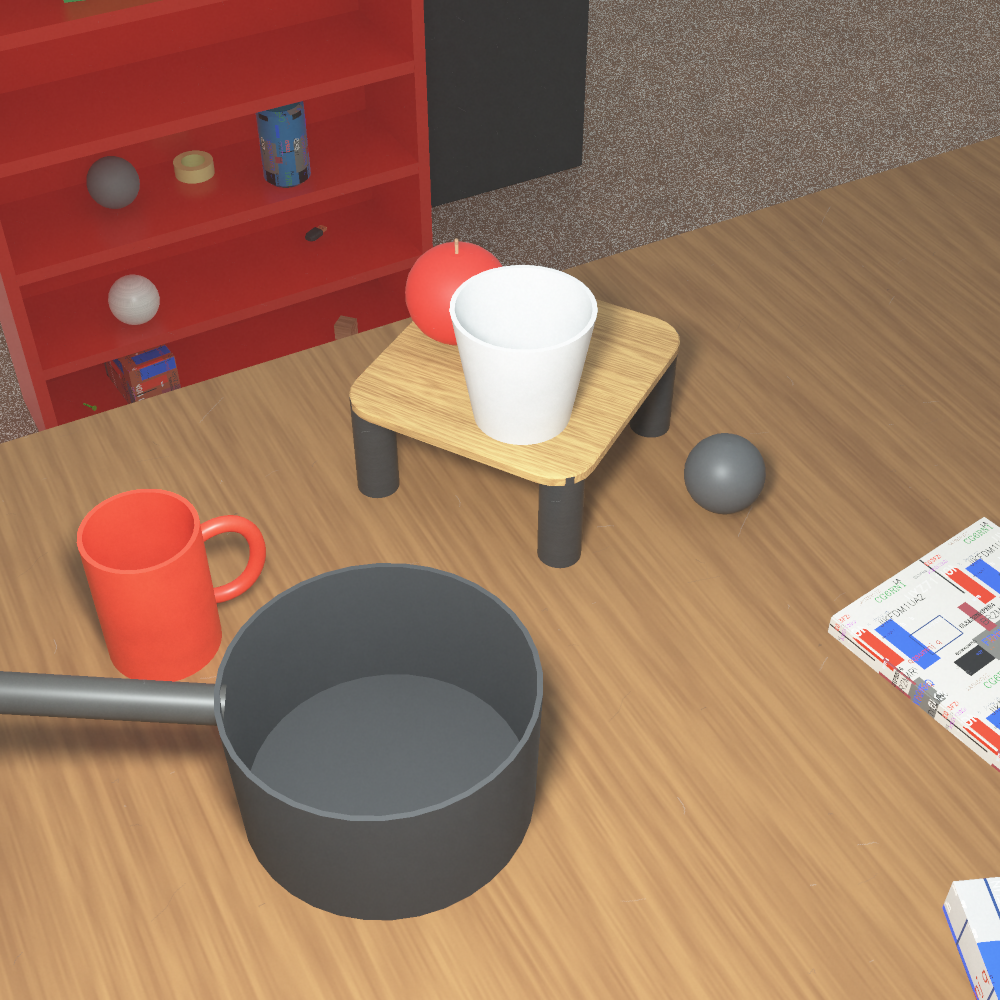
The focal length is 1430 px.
[INFO] estimated depth of the mug @ x=168, y=596: 81.3 centimetres
[INFO] distance between the pot @ x=358, y=734 and the ball @ x=724, y=473: 29.2 centimetres
[INFO] the ball @ x=724, y=473 distance from viewpoint: 92.7 centimetres
[INFO] the cup @ x=522, y=320 depth (from camera): 91.0 centimetres
[INFO] which nearer point x=168, y=142 or the pot @ x=358, y=734: the pot @ x=358, y=734
